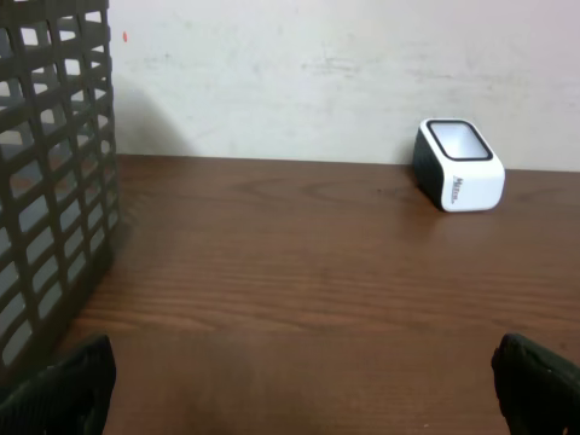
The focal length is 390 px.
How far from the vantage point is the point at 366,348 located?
31.1 cm

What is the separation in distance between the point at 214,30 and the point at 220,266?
323 mm

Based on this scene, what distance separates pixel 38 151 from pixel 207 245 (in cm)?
20.6

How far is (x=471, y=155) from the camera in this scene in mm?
490

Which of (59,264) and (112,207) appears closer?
(59,264)

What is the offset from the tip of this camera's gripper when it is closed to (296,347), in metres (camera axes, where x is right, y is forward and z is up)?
(0.004, 0.213, -0.068)

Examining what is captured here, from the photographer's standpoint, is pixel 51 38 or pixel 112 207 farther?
pixel 112 207

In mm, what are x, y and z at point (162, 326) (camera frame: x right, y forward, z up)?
(-103, 320, -89)

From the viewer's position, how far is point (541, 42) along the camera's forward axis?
540mm

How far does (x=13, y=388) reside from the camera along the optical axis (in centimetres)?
6.7

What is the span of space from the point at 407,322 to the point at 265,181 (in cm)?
29.3

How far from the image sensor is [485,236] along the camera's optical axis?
0.461m

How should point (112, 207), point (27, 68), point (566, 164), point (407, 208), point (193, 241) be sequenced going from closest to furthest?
point (27, 68) → point (112, 207) → point (193, 241) → point (407, 208) → point (566, 164)

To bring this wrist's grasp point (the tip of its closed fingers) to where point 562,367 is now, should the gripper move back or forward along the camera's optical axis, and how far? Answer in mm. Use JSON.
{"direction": "back", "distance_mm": 23}

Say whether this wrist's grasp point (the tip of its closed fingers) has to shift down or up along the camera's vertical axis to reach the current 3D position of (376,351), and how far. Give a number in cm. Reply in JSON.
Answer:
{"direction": "down", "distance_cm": 7.2}

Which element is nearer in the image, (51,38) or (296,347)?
(51,38)

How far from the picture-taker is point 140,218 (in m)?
0.458

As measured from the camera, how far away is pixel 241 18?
0.511 meters

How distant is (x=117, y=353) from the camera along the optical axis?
0.296 m

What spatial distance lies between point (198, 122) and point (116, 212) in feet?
0.823

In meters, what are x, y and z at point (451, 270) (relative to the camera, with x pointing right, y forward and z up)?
(0.168, 0.403, -0.055)

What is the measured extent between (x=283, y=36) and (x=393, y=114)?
0.196 m

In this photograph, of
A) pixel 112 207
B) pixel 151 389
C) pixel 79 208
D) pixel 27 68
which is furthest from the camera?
pixel 112 207

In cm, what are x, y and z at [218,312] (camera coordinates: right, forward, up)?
(-6.1, 33.7, -8.1)

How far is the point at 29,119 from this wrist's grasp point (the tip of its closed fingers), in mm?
216

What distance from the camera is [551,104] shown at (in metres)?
0.587

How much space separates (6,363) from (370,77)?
0.517 m
